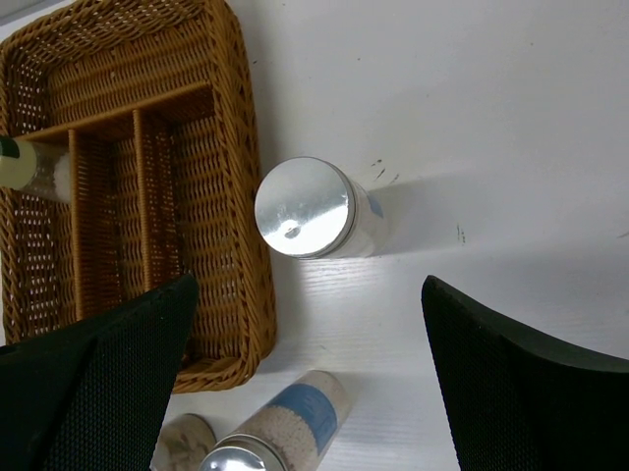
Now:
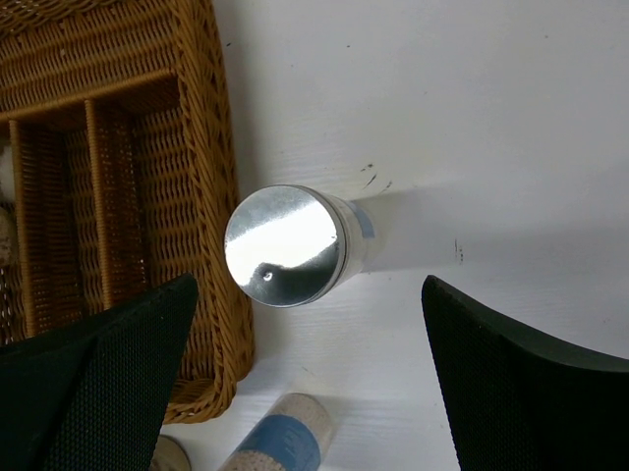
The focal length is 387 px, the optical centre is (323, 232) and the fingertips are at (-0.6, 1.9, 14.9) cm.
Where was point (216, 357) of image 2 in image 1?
[243, 331]
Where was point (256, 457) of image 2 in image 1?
[278, 410]
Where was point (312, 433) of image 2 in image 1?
[329, 400]
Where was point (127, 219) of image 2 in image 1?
[164, 213]
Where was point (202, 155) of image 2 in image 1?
[233, 151]
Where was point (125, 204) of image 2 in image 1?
[162, 200]
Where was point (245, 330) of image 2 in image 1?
[268, 309]
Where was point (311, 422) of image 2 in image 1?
[328, 392]
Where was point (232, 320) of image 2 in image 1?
[257, 296]
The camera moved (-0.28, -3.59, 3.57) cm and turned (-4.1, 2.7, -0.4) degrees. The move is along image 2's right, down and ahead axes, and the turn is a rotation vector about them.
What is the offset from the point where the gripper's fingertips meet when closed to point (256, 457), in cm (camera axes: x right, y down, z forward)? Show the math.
Same point in image 1: (278, 410)
Lens distortion: small
Corrected for the turn = (278, 410) rotated by (4.1, -2.7, 0.4) degrees = (260, 378)
Shift in y = 378 - 457 = -79 px
Pixels from centre = 378 - 232 = 146 px
Depth = (focal length · move down - pixels from centre · move ahead) / shift = (387 · (-3.59) - 146 · 3.57) / (-79) = (-1389.33 - 521.22) / (-79) = -1910.55 / (-79) = 24.2 cm
Right of the camera ≈ -4.3 cm
Down from the camera ≈ 14.3 cm
Offset = (right, down, depth) - fingertips = (-4.3, 14.3, 24.2) - (-0.6, 1.9, 14.9) = (-3.7, 12.4, 9.3) cm
Would closing now pinch that exact spot? no
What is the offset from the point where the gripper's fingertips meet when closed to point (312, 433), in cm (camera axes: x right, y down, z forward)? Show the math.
Same point in image 1: (329, 400)
Lens distortion: small
Corrected for the turn = (329, 400) rotated by (4.1, -2.7, 0.4) degrees = (310, 368)
Shift in y = 368 - 433 = -65 px
Pixels from centre = 368 - 232 = 136 px
Depth = (focal length · move down - pixels from centre · move ahead) / shift = (387 · (-3.59) - 136 · 3.57) / (-65) = (-1389.33 - 485.52) / (-65) = -1874.85 / (-65) = 28.8 cm
Right of the camera = (x - centre x) · depth / focal length = (312 - 323) · 28.8 / 387 = -0.8 cm
Down from the camera = (y - centre y) · depth / focal length = (433 - 232) · 28.8 / 387 = 15.0 cm
Offset = (right, down, depth) - fingertips = (-0.8, 15.0, 28.8) - (-0.6, 1.9, 14.9) = (-0.2, 13.1, 13.9) cm
Would closing now pinch that exact spot? no
